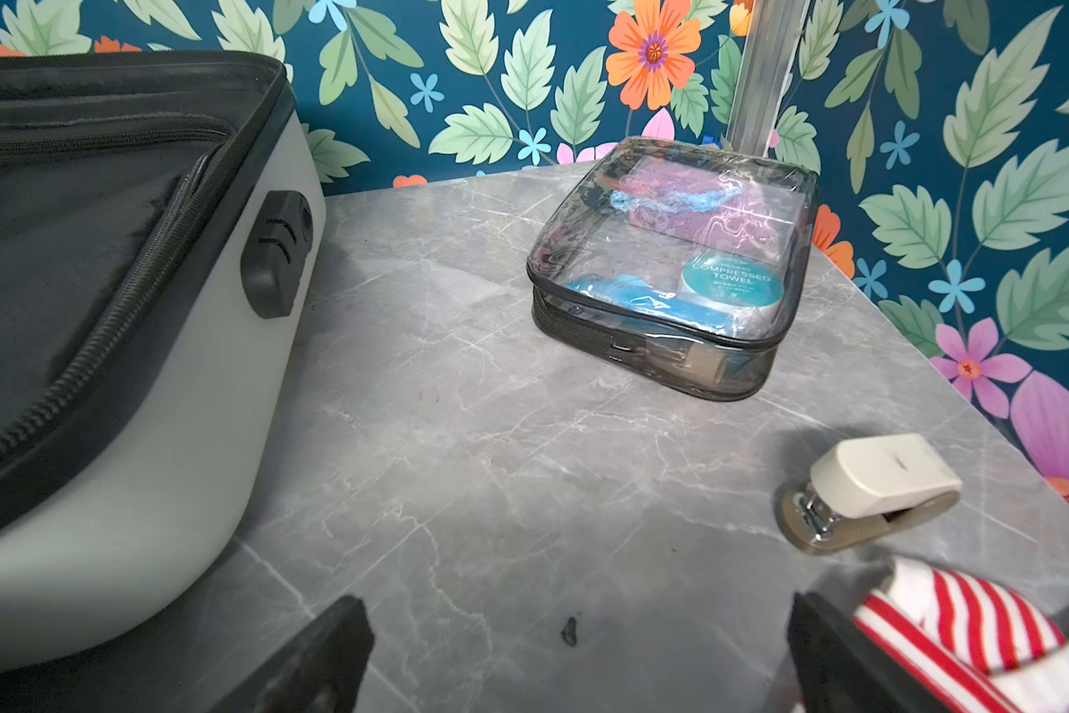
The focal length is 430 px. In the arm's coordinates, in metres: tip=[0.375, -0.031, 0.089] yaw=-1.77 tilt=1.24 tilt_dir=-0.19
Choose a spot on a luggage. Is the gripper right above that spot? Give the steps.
Luggage: pixel (83, 487)
Spot straight below the gripper: (579, 689)
Error right in the image ≈ -0.128 m
Error up in the image ≈ 0.030 m
Image right, in the arm's axes = (cos(yaw), sin(yaw)) = (cos(-1.77), sin(-1.77)) = (-0.198, -0.980)
Image up, in the arm's axes = (-sin(yaw), cos(yaw)) = (0.980, -0.198)
Move = error right × image right + error up × image up = -0.128 × (-0.198, -0.980) + 0.030 × (0.980, -0.198) = (0.055, 0.119) m
Goal = tip + move = (0.375, -0.031) + (0.055, 0.119) = (0.430, 0.088) m
Distance to move = √(0.055² + 0.119²) = 0.131 m
Lined up (within 0.02 m)? 0.131 ≥ 0.02, so no
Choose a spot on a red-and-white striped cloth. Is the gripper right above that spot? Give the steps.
Red-and-white striped cloth: pixel (1064, 705)
Spot straight below the gripper: (579, 689)
Error right in the image ≈ 0.162 m
Error up in the image ≈ -0.008 m
Image right, in the arm's axes = (cos(yaw), sin(yaw)) = (cos(-1.77), sin(-1.77)) = (-0.198, -0.980)
Image up, in the arm's axes = (-sin(yaw), cos(yaw)) = (0.980, -0.198)
Move = error right × image right + error up × image up = 0.162 × (-0.198, -0.980) + (-0.008) × (0.980, -0.198) = (-0.040, -0.157) m
Goal = tip + move = (0.375, -0.031) + (-0.040, -0.157) = (0.335, -0.188) m
Distance to move = √((-0.040)² + (-0.157)²) = 0.162 m
Lined up (within 0.02 m)? 0.162 ≥ 0.02, so no
